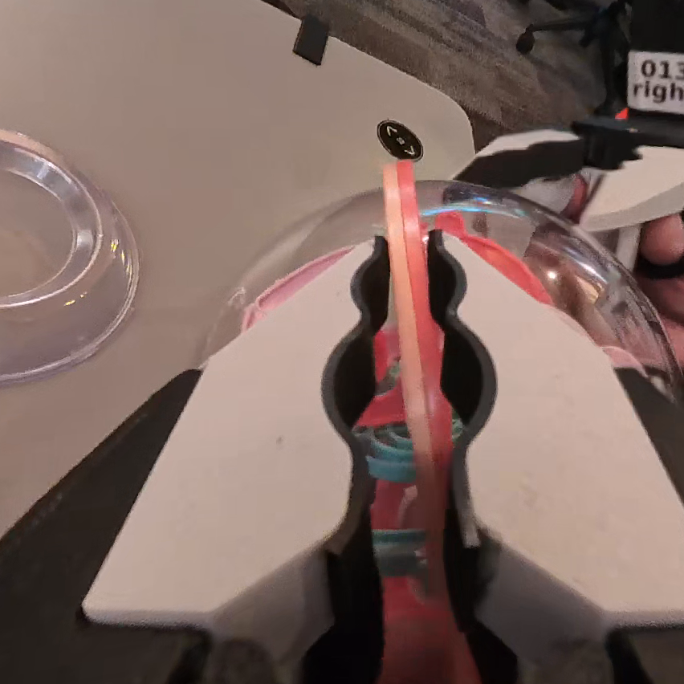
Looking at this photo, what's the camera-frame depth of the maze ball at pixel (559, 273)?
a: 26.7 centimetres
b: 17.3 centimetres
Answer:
b
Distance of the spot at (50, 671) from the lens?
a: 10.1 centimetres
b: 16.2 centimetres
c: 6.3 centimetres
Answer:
c
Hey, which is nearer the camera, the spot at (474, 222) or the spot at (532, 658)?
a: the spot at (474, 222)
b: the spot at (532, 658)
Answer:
b
